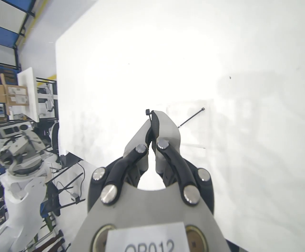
10 centimeters — is the spot at pixel (214, 108) closer than that to the camera?
Answer:
No
What is the distance between the camera and the spot at pixel (113, 23)? Reply in plain English.
Answer:
The camera is 31.0 centimeters from the spot at pixel (113, 23).
Which is nearer to us in this shot, the spot at pixel (75, 189) or the spot at pixel (120, 179)? Reply in plain English.
Answer:
The spot at pixel (120, 179), it seems.
How far does the camera sit from the spot at pixel (41, 116)? Reply in plain English.
Answer:
Approximately 215.5 centimeters.
In this picture, how far from the camera is the spot at pixel (126, 110)? Reply in plain English.
Answer:
Close to 31.6 centimeters.
Let me know the depth of the spot at pixel (121, 33). Reply in plain English.
Answer:
Depth: 30.0 centimeters.
